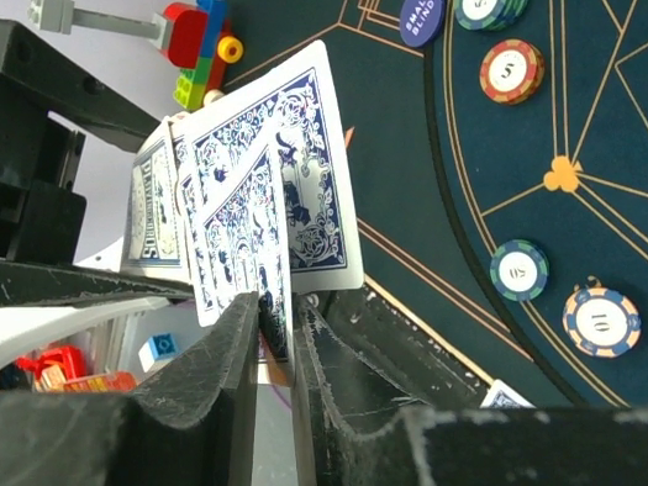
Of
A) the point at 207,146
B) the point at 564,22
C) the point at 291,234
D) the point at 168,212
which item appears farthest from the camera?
the point at 564,22

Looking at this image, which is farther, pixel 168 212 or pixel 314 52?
pixel 168 212

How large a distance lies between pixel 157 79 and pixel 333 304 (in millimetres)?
409

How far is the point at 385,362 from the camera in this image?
1.579 feet

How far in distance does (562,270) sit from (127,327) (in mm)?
743

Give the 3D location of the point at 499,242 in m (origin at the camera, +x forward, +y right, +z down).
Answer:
(0.393, 0.123, -0.001)

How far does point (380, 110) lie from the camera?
467mm

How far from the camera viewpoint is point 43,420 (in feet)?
0.104

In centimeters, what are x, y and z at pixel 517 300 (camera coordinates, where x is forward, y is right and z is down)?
(37.6, 13.0, 3.9)

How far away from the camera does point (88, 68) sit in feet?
2.101

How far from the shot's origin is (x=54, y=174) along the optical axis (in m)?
0.254

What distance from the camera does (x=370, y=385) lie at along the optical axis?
0.278 feet

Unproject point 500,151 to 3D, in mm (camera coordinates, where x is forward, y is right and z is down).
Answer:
(389, 123, -65)

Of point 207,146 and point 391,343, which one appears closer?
point 207,146

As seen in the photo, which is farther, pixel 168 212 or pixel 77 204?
pixel 77 204

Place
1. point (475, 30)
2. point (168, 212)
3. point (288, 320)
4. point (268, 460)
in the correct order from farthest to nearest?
point (268, 460) > point (475, 30) > point (168, 212) > point (288, 320)

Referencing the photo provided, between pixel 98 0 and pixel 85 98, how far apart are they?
0.473 m

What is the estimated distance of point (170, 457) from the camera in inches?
1.70

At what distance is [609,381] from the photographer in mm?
346

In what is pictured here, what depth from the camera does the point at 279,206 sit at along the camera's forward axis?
0.138 m

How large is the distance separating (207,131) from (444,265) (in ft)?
0.935

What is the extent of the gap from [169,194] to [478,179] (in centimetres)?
25.6

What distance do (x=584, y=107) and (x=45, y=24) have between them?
0.456 metres
